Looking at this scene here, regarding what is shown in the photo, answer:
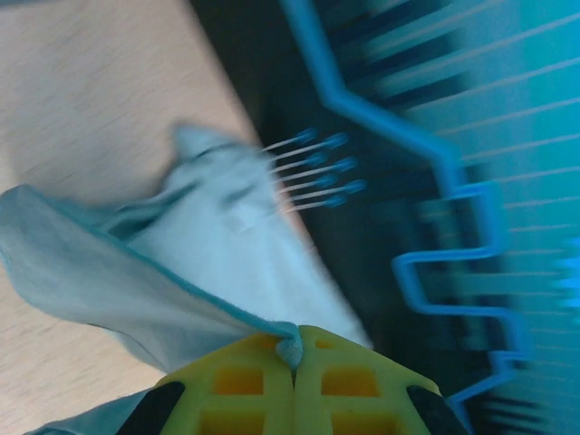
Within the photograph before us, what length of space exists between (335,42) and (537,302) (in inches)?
17.37

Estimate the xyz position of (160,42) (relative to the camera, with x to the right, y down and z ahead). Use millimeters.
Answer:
(-154, -209, 418)

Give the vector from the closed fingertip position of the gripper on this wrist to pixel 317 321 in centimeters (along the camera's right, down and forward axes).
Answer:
(4.7, 14.7, 52.1)

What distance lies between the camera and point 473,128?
0.390 meters

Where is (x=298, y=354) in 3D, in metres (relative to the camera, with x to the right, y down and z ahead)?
(0.002, 0.029, 0.073)

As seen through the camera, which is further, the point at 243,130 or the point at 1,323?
the point at 243,130

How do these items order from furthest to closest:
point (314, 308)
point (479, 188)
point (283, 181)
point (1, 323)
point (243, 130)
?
point (314, 308) > point (283, 181) > point (243, 130) > point (479, 188) > point (1, 323)

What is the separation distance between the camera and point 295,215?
1.936 feet

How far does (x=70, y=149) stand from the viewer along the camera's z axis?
1.071 ft

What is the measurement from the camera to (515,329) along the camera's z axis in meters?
0.532

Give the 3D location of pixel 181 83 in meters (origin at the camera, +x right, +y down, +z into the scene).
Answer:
(-0.134, -0.165, 0.435)

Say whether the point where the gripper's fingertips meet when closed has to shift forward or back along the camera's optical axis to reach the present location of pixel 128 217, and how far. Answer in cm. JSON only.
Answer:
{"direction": "forward", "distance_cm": 26.5}

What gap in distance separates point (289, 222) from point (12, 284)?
1.241 ft

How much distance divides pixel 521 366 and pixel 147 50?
0.717m

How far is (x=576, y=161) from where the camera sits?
36.5 centimetres

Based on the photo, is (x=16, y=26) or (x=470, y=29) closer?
(x=16, y=26)

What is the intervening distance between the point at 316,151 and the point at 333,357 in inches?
17.46

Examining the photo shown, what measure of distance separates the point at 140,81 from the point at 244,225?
8.68 inches

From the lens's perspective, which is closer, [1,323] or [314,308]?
[1,323]

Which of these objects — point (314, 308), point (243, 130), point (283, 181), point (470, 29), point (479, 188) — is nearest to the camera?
point (470, 29)

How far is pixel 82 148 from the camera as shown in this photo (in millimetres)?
335

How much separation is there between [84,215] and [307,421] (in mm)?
341

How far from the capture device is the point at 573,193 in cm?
38.5

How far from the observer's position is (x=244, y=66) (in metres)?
0.468

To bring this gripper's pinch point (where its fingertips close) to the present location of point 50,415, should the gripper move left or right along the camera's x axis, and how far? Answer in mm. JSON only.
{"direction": "left", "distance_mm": 203}

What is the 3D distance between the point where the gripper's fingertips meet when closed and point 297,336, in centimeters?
1.3

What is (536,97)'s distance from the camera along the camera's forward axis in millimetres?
348
